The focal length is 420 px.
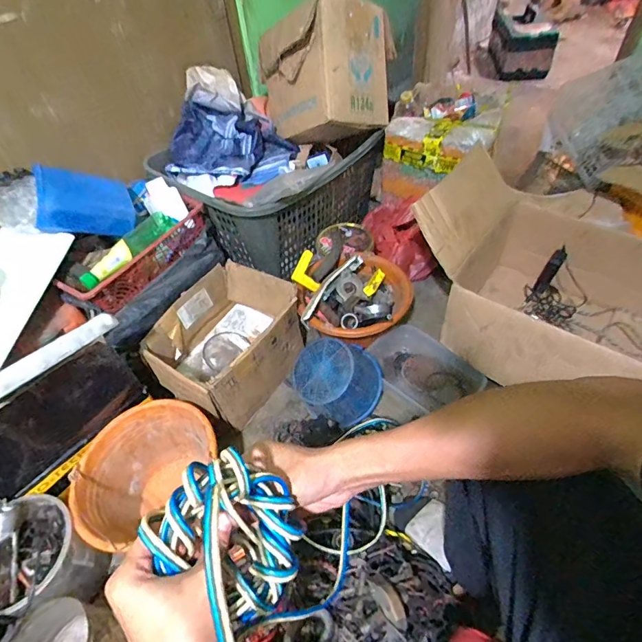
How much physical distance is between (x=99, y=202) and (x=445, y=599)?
95.1cm

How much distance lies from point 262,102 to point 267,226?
0.437 meters

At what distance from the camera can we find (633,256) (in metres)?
0.924

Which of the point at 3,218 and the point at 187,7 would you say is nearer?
the point at 3,218

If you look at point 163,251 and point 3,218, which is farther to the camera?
point 163,251

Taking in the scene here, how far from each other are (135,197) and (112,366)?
1.558 feet

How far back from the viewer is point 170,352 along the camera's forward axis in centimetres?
90.8

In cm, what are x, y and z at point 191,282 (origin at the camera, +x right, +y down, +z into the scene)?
(-29.6, -8.7, 96.2)

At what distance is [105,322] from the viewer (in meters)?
0.696

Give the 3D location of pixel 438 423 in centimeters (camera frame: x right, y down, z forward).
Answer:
(10.4, 9.1, 37.4)

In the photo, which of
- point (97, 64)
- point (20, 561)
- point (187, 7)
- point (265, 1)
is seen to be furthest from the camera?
point (265, 1)

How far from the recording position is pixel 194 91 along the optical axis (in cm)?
107.2

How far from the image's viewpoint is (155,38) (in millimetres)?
977

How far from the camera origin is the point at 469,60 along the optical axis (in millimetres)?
2281

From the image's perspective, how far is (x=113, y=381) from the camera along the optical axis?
757 mm

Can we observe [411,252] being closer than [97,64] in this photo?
No

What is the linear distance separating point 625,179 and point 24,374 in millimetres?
1369

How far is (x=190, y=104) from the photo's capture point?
3.554ft

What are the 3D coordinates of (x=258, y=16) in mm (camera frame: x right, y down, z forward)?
(-176, -854, 1183)

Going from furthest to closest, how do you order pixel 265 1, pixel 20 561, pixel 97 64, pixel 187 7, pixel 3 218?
pixel 265 1
pixel 187 7
pixel 97 64
pixel 3 218
pixel 20 561

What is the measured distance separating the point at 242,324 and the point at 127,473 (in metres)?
0.403

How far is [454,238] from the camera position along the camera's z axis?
0.890m

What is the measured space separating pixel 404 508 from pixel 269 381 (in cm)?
38.0
